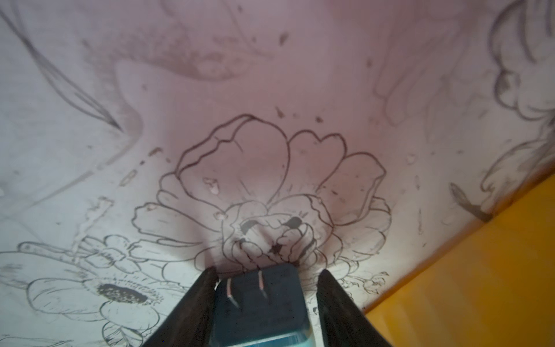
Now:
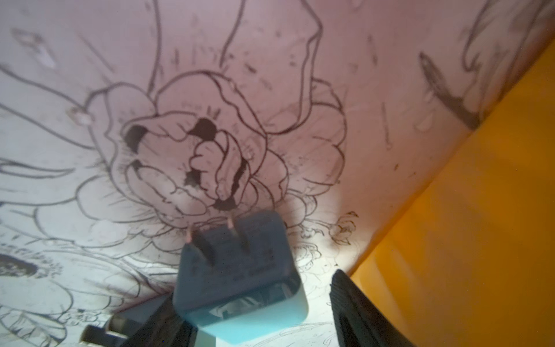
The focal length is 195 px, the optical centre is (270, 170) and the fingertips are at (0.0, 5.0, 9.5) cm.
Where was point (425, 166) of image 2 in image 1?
[445, 244]
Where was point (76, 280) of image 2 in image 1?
[168, 308]
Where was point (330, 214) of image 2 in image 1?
[367, 273]
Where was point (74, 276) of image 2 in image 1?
[168, 305]
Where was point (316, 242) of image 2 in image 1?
[351, 291]
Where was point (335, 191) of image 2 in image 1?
[374, 259]
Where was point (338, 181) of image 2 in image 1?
[377, 252]
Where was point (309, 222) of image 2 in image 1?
[350, 277]
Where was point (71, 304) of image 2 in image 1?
[156, 324]
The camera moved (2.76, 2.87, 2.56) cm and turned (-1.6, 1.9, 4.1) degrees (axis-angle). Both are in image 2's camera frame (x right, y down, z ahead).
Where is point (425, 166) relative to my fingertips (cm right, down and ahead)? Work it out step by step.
Same point in image 1: (445, 244)
Lens distortion: small, but non-square pixels can throw off triangulation
Estimated depth ≈ 8.1 cm
Right of the camera = (x - centre x) * depth / focal length = (425 - 270) * 8.1 / 195 = 6.4 cm
Down from the camera = (y - centre y) * depth / focal length = (166 - 170) * 8.1 / 195 = -0.2 cm
Offset = (right, down, depth) - fingertips = (6.4, -0.2, 8.1) - (0.0, 5.0, 9.5) = (6.4, -5.2, -1.4) cm
Between the fingers? no
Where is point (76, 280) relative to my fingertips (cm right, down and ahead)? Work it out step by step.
Same point in image 1: (168, 308)
Lens distortion: small
Corrected for the turn = (168, 308) rotated by (1.6, -1.9, -4.1) degrees = (172, 309)
Parallax in x = 172 - 76 = 96 px
Pixels from centre = 172 - 270 = -98 px
Depth = (focal length * move right - pixels from centre * move ahead) / parallax = (195 * 2.76 - (-98) * 2.56) / 96 = (538.2 - (-250.88)) / 96 = 789.08 / 96 = 8.2 cm
Right of the camera ≈ -8.2 cm
Down from the camera ≈ 4.4 cm
Offset = (right, down, depth) - fingertips = (-8.2, 4.4, 8.2) - (0.0, 5.0, 9.5) = (-8.2, -0.6, -1.3) cm
Between the fingers? no
